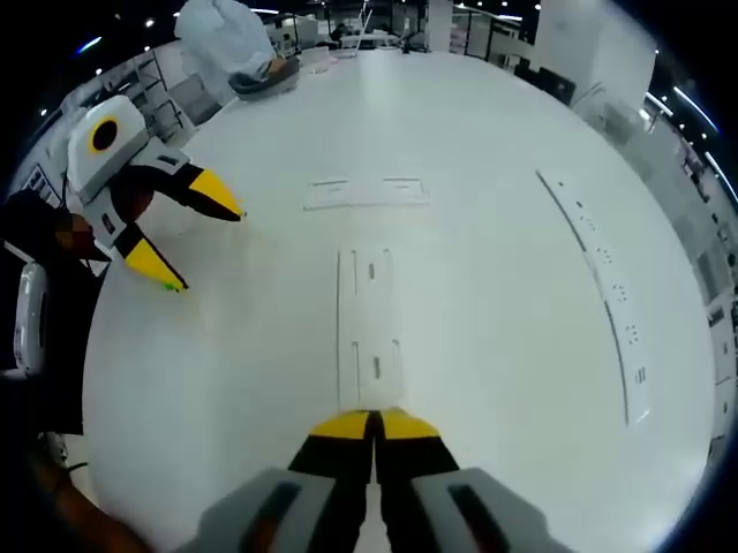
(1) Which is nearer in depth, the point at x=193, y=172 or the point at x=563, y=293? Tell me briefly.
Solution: The closer one is the point at x=193, y=172.
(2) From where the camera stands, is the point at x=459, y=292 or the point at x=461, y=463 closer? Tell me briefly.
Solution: Should be the point at x=461, y=463.
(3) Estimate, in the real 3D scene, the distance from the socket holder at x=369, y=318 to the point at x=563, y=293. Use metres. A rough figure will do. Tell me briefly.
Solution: Somewhere around 0.15 m.
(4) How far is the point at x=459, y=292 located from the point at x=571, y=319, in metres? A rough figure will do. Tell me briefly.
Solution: It comes to 0.10 m.
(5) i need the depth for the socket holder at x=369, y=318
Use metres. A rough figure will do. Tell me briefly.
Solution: About 0.15 m from the camera.
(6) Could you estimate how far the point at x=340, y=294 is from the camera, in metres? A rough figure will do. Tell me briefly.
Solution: It's roughly 0.15 m from the lens.
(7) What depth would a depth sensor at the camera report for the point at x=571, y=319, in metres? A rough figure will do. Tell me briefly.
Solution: The point at x=571, y=319 sits about 0.14 m away.
